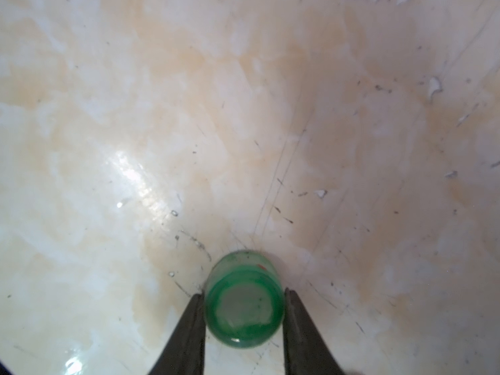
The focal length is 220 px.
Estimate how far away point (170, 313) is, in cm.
10.0
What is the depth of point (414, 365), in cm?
11.3
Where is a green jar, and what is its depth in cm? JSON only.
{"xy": [243, 288], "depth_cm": 8.6}
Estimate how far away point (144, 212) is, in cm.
9.3
